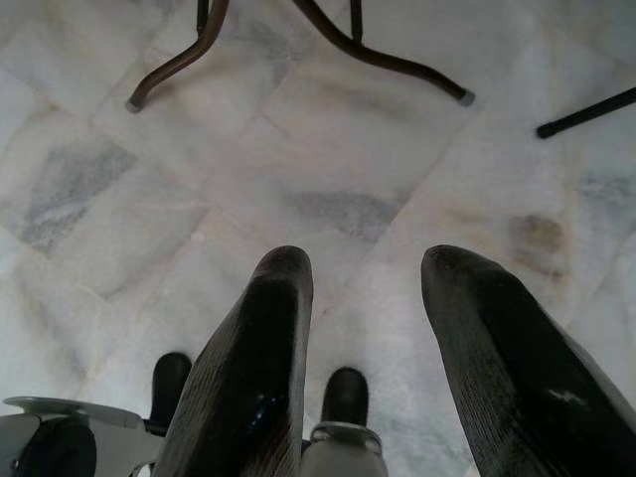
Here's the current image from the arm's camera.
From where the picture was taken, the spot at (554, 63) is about 75 centimetres away.
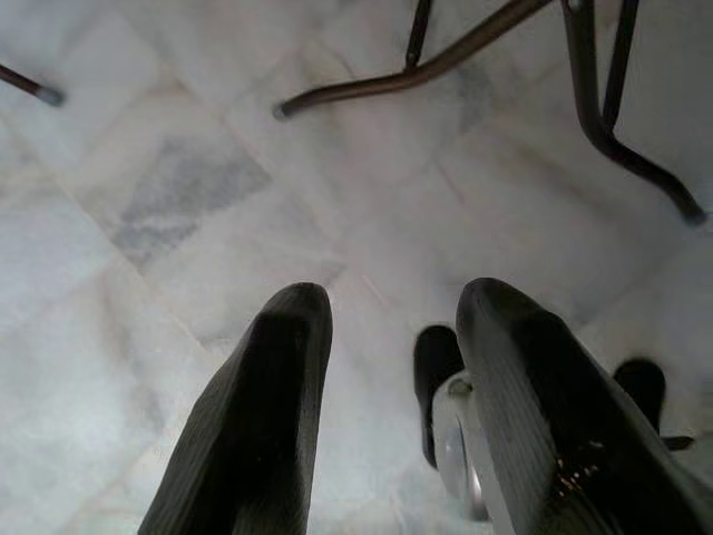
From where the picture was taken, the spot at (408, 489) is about 63 centimetres away.
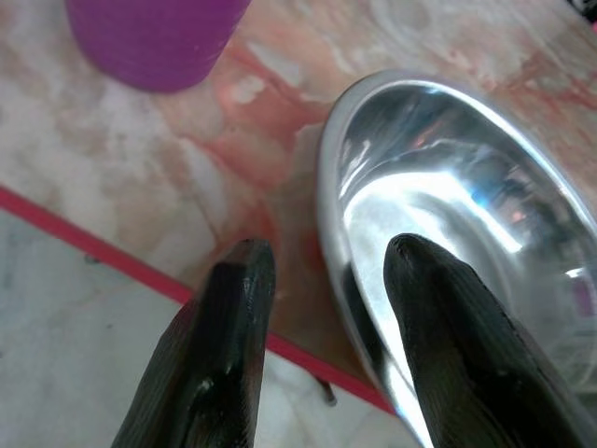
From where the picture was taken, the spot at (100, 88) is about 15 centimetres away.
